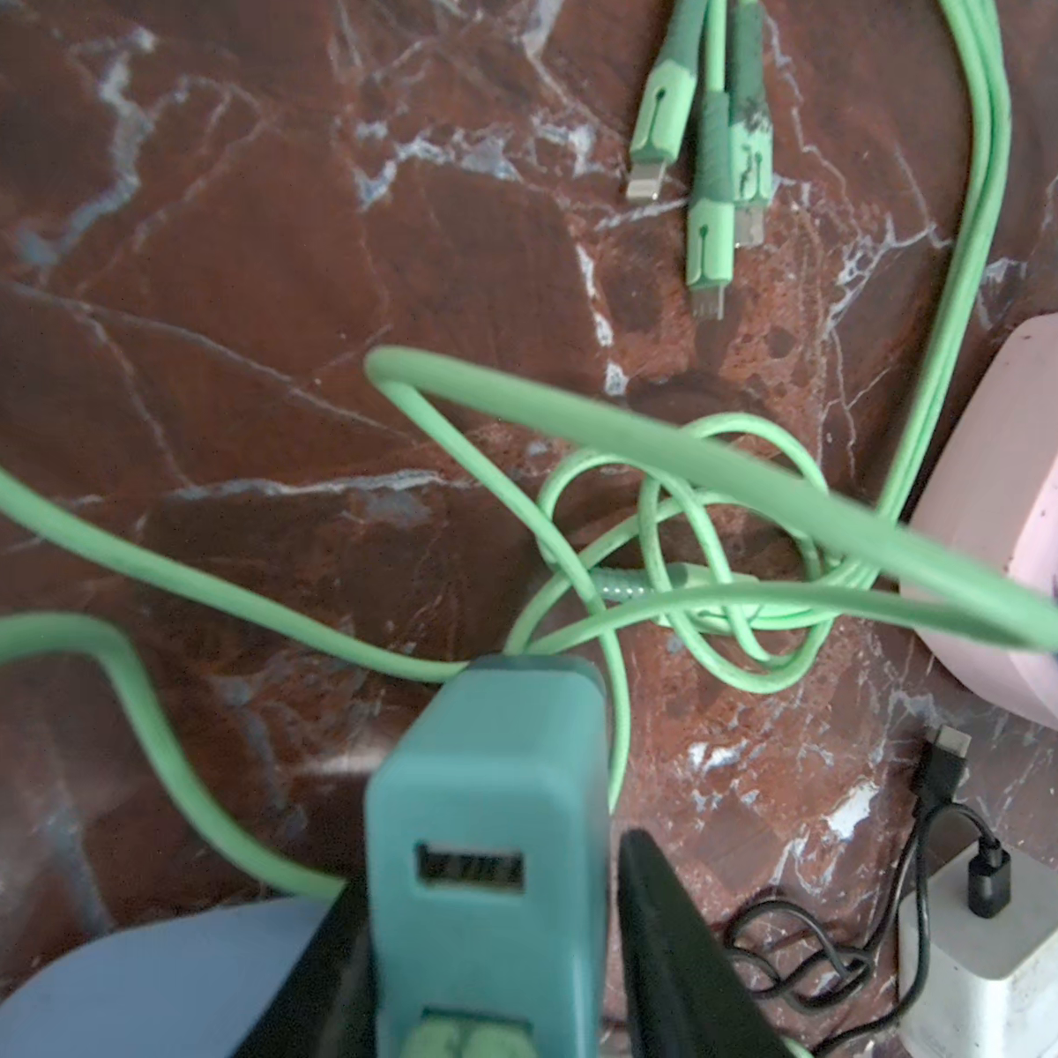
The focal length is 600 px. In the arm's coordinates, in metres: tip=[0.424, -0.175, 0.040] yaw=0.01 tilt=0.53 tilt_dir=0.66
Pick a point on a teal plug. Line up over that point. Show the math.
Teal plug: at (488, 795)
Where the gripper would land: (510, 870)
Offset right in the picture ≈ -0.013 m
Offset up in the picture ≈ 0.027 m
Picture right, in the arm's axes = (cos(yaw), sin(yaw)) = (cos(0.01), sin(0.01)) = (1.000, 0.010)
Picture up, in the arm's axes = (-sin(yaw), cos(yaw)) = (-0.010, 1.000)
Move = offset right × picture right + offset up × picture up = -0.013 × (1.000, 0.010) + 0.027 × (-0.010, 1.000) = (-0.013, 0.027) m
New position = tip + move = (0.424, -0.175) + (-0.013, 0.027) = (0.411, -0.148) m
Distance to move = √((-0.013)² + 0.027²) = 0.030 m
Lined up already (within 0.02 m)? 0.030 ≥ 0.02, so no
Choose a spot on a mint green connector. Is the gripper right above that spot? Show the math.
Mint green connector: at (670, 90)
Where the gripper would land: (510, 870)
Offset right in the picture ≈ 0.039 m
Offset up in the picture ≈ 0.121 m
Picture right, in the arm's axes = (cos(yaw), sin(yaw)) = (cos(0.01), sin(0.01)) = (1.000, 0.010)
Picture up, in the arm's axes = (-sin(yaw), cos(yaw)) = (-0.010, 1.000)
Move = offset right × picture right + offset up × picture up = 0.039 × (1.000, 0.010) + 0.121 × (-0.010, 1.000) = (0.038, 0.121) m
New position = tip + move = (0.424, -0.175) + (0.038, 0.121) = (0.462, -0.054) m
Distance to move = √(0.038² + 0.121²) = 0.127 m
Lined up (within 0.02 m)? 0.127 ≥ 0.02, so no
